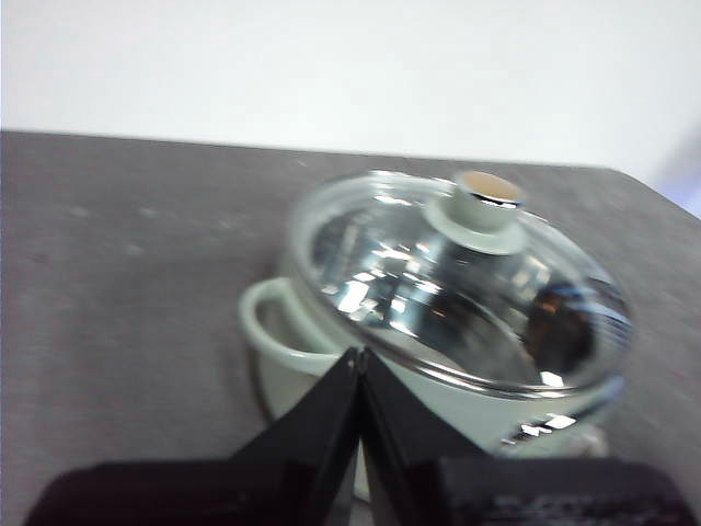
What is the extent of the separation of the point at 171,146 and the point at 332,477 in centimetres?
67.8

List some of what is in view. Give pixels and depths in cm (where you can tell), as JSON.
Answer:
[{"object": "lid", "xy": [460, 285]}, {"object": "pot", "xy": [287, 379], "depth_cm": 30.4}]

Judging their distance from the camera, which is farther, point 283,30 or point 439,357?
point 283,30

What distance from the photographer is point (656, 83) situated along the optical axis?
0.947 metres

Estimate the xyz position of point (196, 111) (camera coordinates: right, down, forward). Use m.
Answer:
(-0.223, -0.210, 0.688)

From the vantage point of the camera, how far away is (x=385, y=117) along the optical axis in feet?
2.611

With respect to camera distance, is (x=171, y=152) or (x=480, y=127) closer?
(x=171, y=152)

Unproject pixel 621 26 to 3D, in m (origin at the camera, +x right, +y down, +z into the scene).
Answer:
(0.443, -0.400, 0.842)

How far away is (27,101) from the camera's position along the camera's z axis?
61.0cm

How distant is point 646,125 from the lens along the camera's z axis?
1006mm

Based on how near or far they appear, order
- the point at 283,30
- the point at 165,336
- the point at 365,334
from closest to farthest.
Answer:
1. the point at 365,334
2. the point at 165,336
3. the point at 283,30

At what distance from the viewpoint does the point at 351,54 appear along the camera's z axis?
71.4 cm

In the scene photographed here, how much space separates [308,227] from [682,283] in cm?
61.7

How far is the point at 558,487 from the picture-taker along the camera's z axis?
5.3 cm

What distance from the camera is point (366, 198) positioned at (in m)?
0.394

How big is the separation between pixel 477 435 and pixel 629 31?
0.870 metres

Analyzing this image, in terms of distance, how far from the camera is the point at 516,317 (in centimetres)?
42.5

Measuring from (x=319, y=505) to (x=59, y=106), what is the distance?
0.701m
